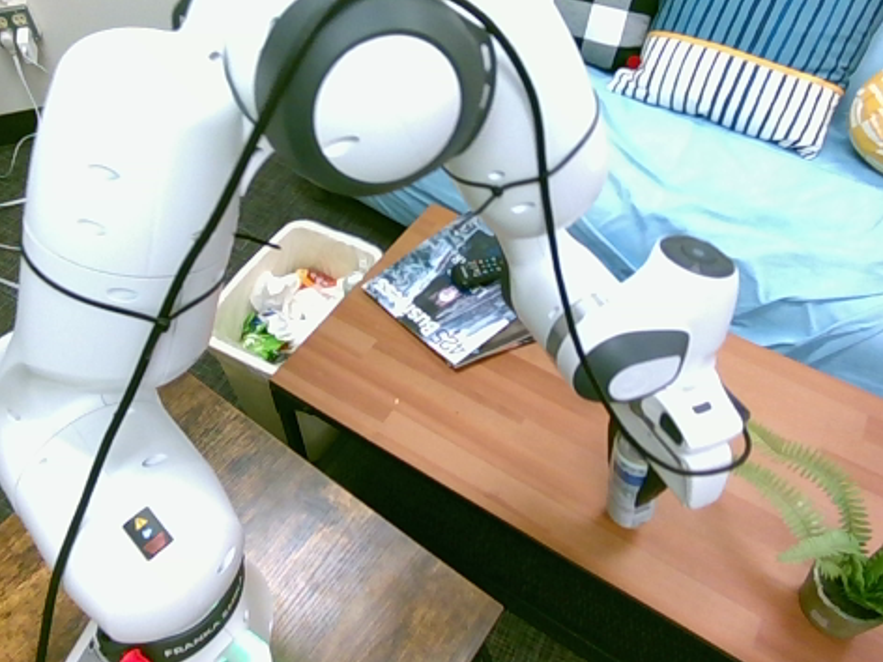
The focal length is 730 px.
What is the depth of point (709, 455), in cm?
68.5
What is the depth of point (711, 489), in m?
0.71
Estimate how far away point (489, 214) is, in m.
0.48
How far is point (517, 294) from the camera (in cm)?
69.0
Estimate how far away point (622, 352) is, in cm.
60.4
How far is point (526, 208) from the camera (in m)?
0.46
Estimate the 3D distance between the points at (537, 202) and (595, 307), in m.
0.20
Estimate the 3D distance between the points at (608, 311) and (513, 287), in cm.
10.3
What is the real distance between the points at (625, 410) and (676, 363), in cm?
18.1
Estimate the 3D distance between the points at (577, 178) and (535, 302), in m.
0.24
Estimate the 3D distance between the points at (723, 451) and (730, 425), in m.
0.03
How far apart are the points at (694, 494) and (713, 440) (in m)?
0.06
